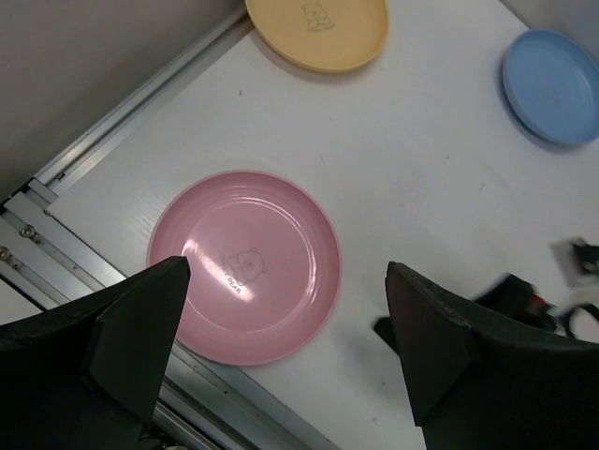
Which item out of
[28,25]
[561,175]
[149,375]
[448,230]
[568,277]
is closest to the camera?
[149,375]

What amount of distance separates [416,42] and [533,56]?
0.212m

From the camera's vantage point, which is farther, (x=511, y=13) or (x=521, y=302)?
(x=511, y=13)

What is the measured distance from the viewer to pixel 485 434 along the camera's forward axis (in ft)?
0.242

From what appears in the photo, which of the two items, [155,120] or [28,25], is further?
[155,120]

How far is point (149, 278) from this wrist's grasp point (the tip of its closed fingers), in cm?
5.3

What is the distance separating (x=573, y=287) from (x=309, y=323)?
0.395 metres

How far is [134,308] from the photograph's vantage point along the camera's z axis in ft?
0.342

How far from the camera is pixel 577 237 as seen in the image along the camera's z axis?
533 millimetres

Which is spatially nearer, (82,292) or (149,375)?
(149,375)

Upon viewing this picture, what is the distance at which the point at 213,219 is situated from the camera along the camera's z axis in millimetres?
391

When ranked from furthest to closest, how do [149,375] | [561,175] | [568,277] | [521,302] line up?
[561,175], [568,277], [521,302], [149,375]

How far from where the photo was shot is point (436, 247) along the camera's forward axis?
1.524ft

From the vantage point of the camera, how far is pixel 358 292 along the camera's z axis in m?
0.423

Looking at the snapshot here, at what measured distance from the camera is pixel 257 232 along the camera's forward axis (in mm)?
402

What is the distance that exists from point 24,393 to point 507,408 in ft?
0.277

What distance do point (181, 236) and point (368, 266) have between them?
8.39 inches

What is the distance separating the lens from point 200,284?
37.8 centimetres

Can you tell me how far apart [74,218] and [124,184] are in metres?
0.058

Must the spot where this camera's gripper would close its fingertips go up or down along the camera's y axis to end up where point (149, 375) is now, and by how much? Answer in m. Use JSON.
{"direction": "down", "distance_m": 0.029}

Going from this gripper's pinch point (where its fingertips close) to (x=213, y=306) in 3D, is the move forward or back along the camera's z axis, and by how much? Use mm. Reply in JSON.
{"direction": "forward", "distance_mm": 227}

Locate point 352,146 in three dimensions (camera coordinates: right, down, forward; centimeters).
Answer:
(6.7, -10.3, 46.3)

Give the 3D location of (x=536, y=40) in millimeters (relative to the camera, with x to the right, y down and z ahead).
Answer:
(383, -303, 587)

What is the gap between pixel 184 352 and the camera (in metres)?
0.368

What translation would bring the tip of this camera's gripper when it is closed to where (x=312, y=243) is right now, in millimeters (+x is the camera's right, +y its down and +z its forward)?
(20, 0, 262)

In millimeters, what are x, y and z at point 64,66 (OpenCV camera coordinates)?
(-220, -151, 339)

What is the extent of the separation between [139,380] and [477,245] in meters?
0.469
